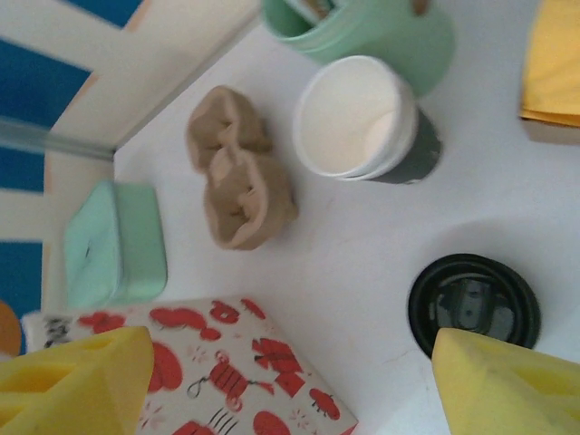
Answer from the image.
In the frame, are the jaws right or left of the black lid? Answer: left
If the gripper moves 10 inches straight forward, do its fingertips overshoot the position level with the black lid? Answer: yes
